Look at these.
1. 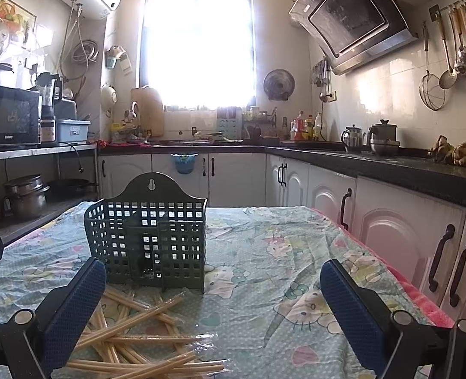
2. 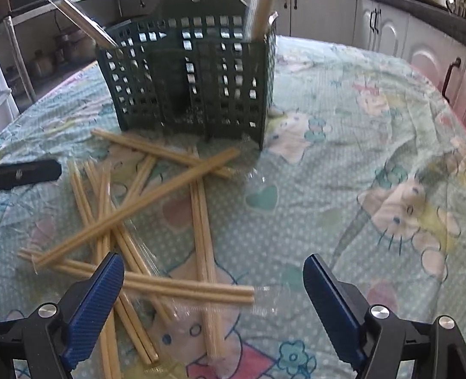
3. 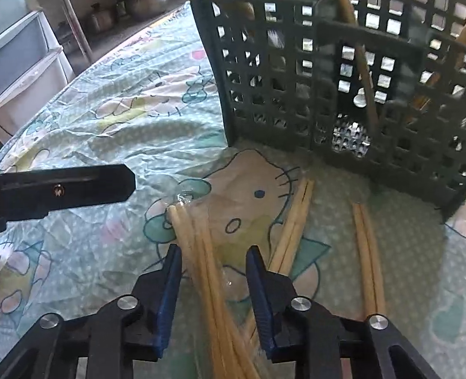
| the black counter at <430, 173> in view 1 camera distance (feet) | 1.2 |
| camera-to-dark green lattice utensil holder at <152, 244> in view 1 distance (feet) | 1.1 |
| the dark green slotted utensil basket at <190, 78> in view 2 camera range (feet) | 0.7 |
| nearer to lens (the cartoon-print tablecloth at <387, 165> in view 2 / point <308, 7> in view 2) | cartoon-print tablecloth at <387, 165> in view 2 |
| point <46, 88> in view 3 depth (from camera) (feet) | 2.1 |
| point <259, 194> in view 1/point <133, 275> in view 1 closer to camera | point <133, 275> in view 1 |
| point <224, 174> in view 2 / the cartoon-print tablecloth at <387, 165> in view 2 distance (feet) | 0.5 |
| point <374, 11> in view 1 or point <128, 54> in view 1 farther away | point <128, 54> in view 1 |
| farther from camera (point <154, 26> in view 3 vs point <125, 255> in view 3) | point <154, 26> in view 3 |
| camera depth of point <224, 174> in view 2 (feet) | 0.7 |
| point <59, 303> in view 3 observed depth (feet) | 0.4 |
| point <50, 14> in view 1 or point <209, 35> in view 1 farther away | point <209, 35> in view 1 |
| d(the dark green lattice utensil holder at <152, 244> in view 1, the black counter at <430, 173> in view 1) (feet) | 1.5 |
